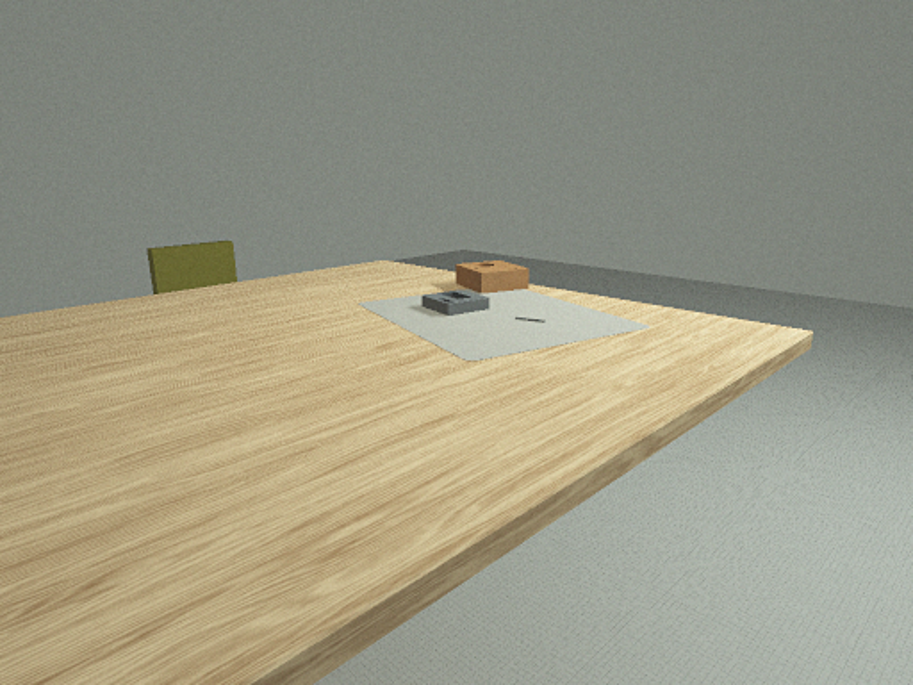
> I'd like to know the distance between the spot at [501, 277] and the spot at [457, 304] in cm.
Roughly 20.3 centimeters
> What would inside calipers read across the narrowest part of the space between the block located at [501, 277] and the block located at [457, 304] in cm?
Roughly 6.7 centimeters
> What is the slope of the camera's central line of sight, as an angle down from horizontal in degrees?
Roughly 16 deg
